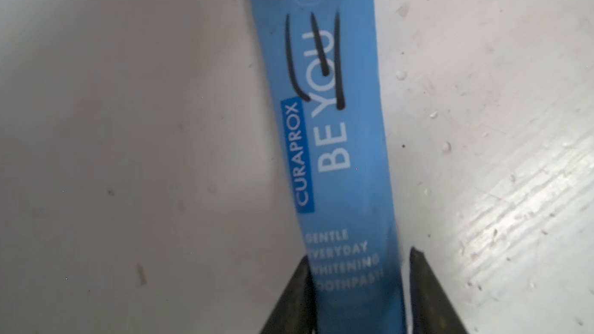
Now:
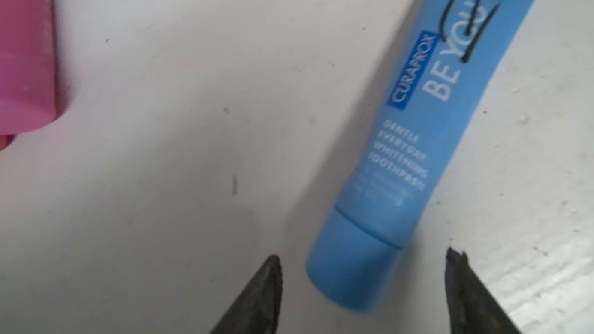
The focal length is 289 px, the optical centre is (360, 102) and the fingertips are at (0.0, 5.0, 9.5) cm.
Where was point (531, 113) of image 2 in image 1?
[453, 139]
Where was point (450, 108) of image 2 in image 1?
[359, 170]
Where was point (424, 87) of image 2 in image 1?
[320, 167]
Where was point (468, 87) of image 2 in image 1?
[362, 134]
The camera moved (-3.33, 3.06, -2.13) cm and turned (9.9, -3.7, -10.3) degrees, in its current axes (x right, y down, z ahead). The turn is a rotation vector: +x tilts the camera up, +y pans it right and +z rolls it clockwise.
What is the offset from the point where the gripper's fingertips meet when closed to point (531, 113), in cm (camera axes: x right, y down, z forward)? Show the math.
In image 1: (453, 139)
Lens distortion: small
Corrected for the turn = (453, 139) rotated by (-9.9, 3.7, 10.3) degrees = (465, 212)
Shift in y = 212 − 113 = 99 px
Pixels from centre = 212 − 102 = 110 px
Depth = (focal length × move down − pixels from centre × move ahead) ÷ shift = (289 × 3.06 − 110 × (-2.13)) ÷ 99 = (884.34 − (-234.3)) ÷ 99 = 1118.64 ÷ 99 = 11.3 cm
Right of the camera = (x − centre x) × depth ÷ focal length = (531 − 360) × 11.3 ÷ 289 = 6.7 cm
Down from the camera = (y − centre y) × depth ÷ focal length = (113 − 102) × 11.3 ÷ 289 = 0.4 cm
From the fingertips = (right, down, depth) − fingertips = (6.7, 0.4, 11.3) − (0.0, 5.0, 9.5) = (6.7, -4.6, 1.8) cm
Would the fingertips close on that exact spot? no
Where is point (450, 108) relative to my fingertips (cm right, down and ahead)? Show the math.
In image 1: (359, 170)
Lens distortion: small
Corrected for the turn = (359, 170) rotated by (-9.9, 3.7, 10.3) degrees = (361, 226)
Shift in y = 226 − 108 = 118 px
Pixels from centre = 226 − 102 = 124 px
Depth = (focal length × move down − pixels from centre × move ahead) ÷ shift = (289 × 3.06 − 124 × (-2.13)) ÷ 118 = (884.34 − (-264.12)) ÷ 118 = 1148.46 ÷ 118 = 9.7 cm
Right of the camera = (x − centre x) × depth ÷ focal length = (450 − 360) × 9.7 ÷ 289 = 3.0 cm
Down from the camera = (y − centre y) × depth ÷ focal length = (108 − 102) × 9.7 ÷ 289 = 0.2 cm
From the fingertips = (right, down, depth) − fingertips = (3.0, 0.2, 9.7) − (0.0, 5.0, 9.5) = (3.0, -4.8, 0.2) cm
Would the fingertips close on that exact spot? no
